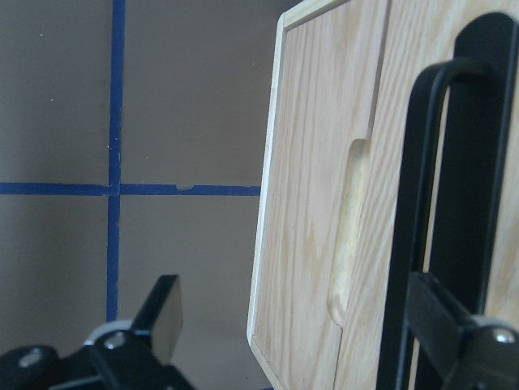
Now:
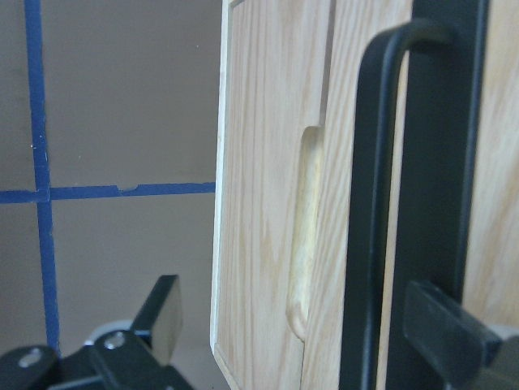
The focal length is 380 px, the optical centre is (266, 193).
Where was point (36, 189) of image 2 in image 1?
[108, 184]
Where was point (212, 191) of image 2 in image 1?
[257, 194]
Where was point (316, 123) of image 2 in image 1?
[364, 136]
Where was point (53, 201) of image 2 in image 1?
[121, 196]
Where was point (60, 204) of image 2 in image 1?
[127, 199]
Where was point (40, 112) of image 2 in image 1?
[117, 118]
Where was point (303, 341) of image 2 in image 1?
[341, 328]
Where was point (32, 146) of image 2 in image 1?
[109, 147]
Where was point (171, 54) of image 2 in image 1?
[230, 71]
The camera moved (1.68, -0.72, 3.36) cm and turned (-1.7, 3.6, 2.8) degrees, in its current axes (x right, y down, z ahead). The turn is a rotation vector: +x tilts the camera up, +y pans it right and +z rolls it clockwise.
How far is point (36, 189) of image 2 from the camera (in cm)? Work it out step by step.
In image 1: (108, 184)
Lens distortion: small
Without the rotation = (108, 184) rotated by (1.7, -3.6, -2.8) degrees = (79, 181)
Disparity in x = 79 - 36 = 43 px
Pixels from centre = 79 - 266 = -187 px
Depth = (focal length × move right - pixels from centre × move ahead) / disparity = (380 × 1.68 - (-187) × 3.36) / 43 = (638.4 - (-628.32)) / 43 = 1266.72 / 43 = 29.5 cm
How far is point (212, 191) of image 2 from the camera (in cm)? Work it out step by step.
In image 1: (257, 194)
Lens distortion: small
Without the rotation = (257, 194) rotated by (1.7, -3.6, -2.8) degrees = (233, 184)
Disparity in x = 233 - 212 = 21 px
Pixels from centre = 233 - 266 = -33 px
Depth = (focal length × move right - pixels from centre × move ahead) / disparity = (380 × 1.68 - (-33) × 3.36) / 21 = (638.4 - (-110.88)) / 21 = 749.28 / 21 = 35.7 cm
